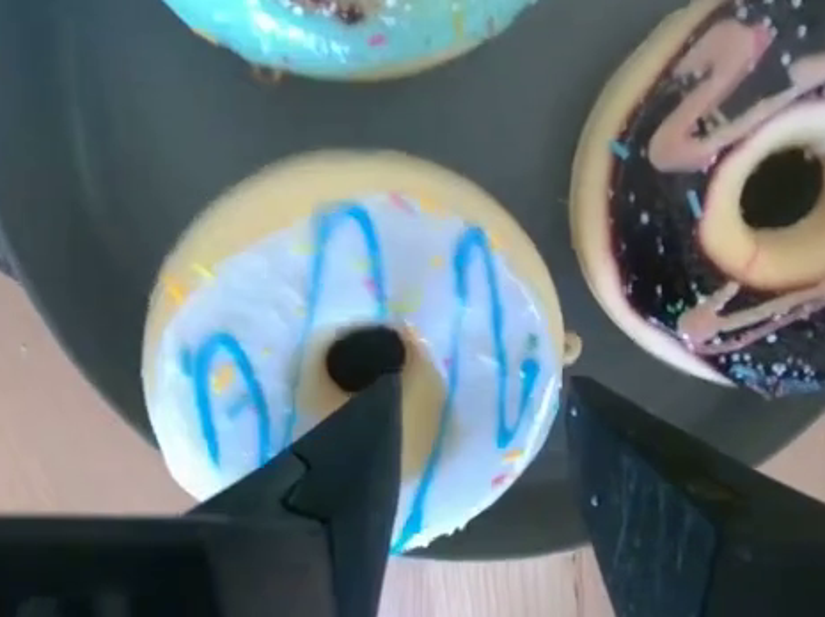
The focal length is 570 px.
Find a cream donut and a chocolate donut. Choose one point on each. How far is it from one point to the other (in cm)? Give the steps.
Cream donut: at (350, 337), depth ≈ 10.0 cm
Chocolate donut: at (792, 195), depth ≈ 11.0 cm
Difference across the image ≈ 8.9 cm
Depth difference = 11.0 - 10.0 = 1.0 cm
Total distance = √(difference across the image² + depth difference²) = √(8.9² + 1.0²) = 9.0 cm
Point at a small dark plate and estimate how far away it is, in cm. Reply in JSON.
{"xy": [62, 211], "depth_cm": 11.4}
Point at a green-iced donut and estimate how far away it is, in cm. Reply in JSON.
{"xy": [346, 36], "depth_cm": 8.9}
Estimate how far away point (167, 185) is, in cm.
12.0
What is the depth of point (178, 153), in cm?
11.8
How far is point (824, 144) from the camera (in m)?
0.101
